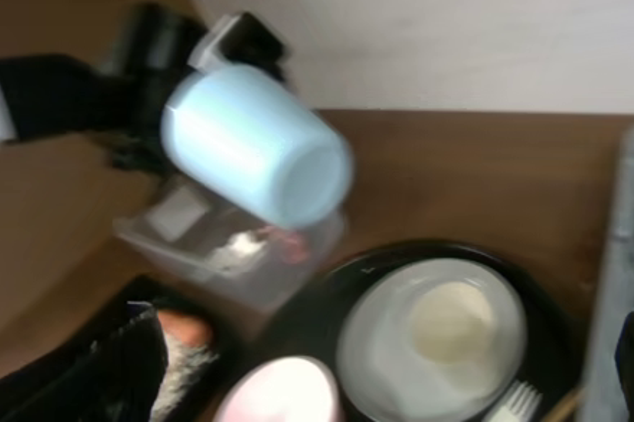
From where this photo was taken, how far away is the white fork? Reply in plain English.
About 39.7 centimeters from the camera.
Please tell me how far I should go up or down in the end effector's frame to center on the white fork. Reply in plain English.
I'd say 27.2 centimeters down.
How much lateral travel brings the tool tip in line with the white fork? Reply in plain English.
That's 11.6 centimeters right.
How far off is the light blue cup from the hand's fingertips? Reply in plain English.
The fingertips are 17.8 centimeters from the light blue cup.
